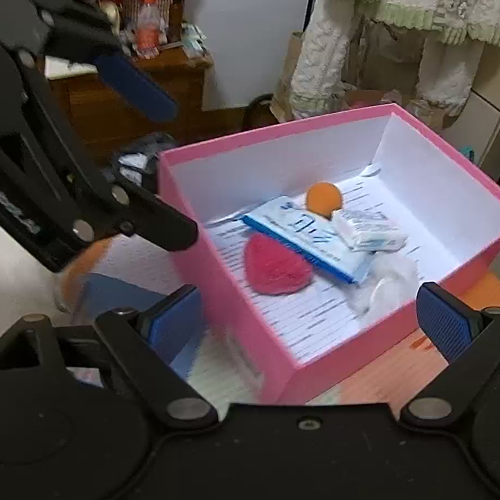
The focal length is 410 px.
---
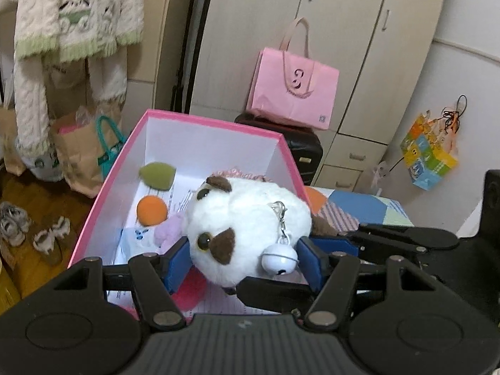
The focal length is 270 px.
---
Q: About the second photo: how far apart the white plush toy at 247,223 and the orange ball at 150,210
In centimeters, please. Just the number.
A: 20.1
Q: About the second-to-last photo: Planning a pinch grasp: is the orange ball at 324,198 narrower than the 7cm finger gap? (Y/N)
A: Y
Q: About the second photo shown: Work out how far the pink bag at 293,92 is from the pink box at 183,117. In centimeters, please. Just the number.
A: 67.7
